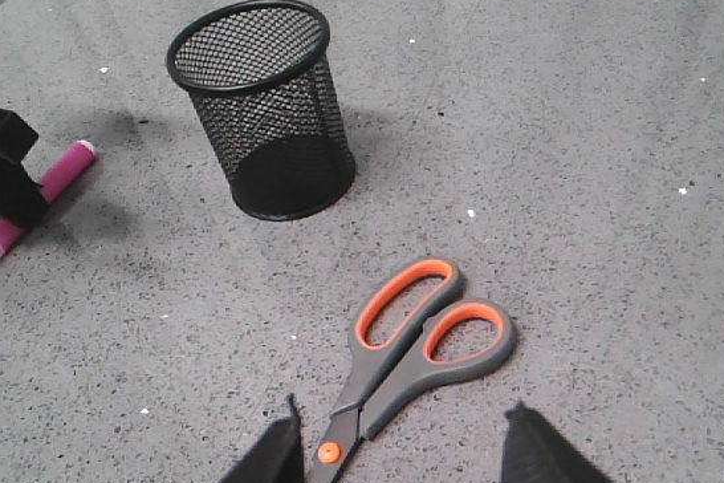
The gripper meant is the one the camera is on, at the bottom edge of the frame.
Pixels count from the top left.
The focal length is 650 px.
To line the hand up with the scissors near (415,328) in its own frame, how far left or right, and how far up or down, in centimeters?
0.7 centimeters right, then 6.4 centimeters down

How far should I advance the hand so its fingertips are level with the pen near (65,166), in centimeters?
35.1 centimeters

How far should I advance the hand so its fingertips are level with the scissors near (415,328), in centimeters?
19.8 centimeters

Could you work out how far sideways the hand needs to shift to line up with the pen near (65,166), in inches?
9.0 inches left

